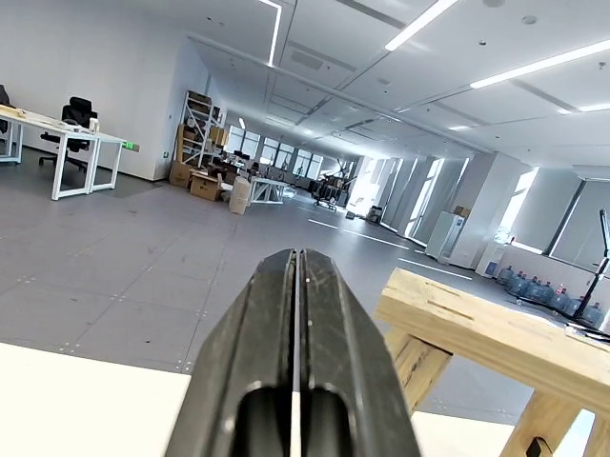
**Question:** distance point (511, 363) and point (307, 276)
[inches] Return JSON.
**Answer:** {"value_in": 6.7}

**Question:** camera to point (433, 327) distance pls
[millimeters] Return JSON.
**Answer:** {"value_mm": 178}

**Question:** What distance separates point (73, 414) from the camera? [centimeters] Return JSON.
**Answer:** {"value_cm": 29.9}

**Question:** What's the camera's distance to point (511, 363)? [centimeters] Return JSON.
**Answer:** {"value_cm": 17.4}

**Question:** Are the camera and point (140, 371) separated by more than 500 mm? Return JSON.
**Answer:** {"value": false}

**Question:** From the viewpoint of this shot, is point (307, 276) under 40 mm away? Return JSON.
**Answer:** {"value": false}

